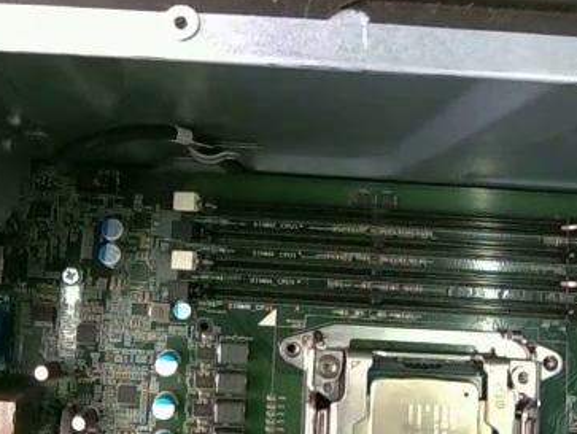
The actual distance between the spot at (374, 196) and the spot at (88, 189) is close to eleven centimetres.
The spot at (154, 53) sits eight centimetres from the camera.
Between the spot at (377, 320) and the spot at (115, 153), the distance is eleven centimetres.
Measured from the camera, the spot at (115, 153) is twenty-one centimetres away.
